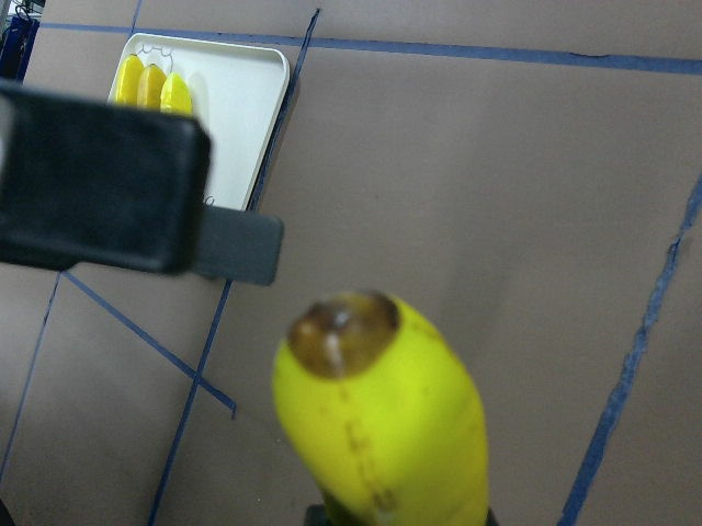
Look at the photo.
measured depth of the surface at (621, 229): 34 centimetres.
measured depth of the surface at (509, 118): 40 centimetres.
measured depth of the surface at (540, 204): 38 centimetres.
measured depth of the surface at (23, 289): 90 centimetres.
